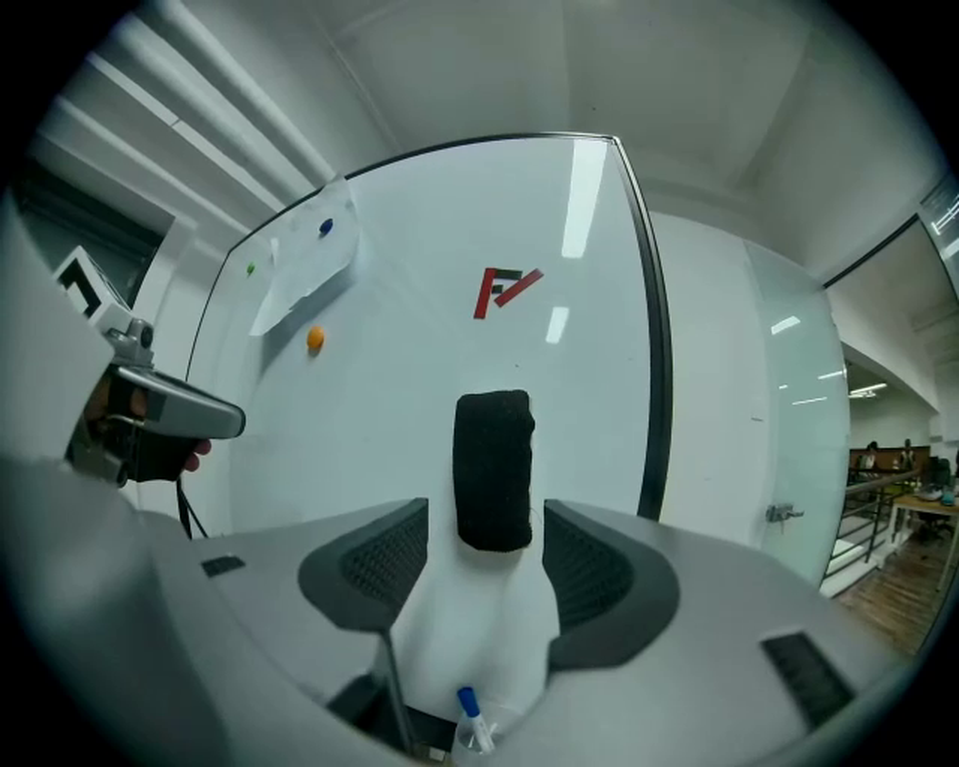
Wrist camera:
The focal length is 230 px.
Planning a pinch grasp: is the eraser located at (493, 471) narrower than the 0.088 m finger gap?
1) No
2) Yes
2)
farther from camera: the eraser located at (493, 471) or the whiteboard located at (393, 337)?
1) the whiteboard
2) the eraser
1)
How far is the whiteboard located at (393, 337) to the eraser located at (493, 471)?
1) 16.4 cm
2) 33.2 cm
1)
